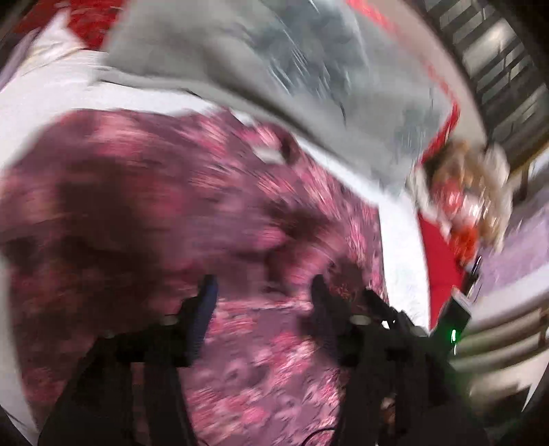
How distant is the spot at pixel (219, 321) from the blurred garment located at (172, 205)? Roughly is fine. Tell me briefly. Straight line: 0.10 m.
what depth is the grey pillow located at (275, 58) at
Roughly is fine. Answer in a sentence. I'd say 0.21 m.
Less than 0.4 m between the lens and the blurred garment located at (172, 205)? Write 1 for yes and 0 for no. 1
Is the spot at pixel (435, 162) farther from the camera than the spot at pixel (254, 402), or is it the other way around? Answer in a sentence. My answer is the spot at pixel (435, 162).
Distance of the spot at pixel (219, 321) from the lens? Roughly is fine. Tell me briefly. 0.15 m.
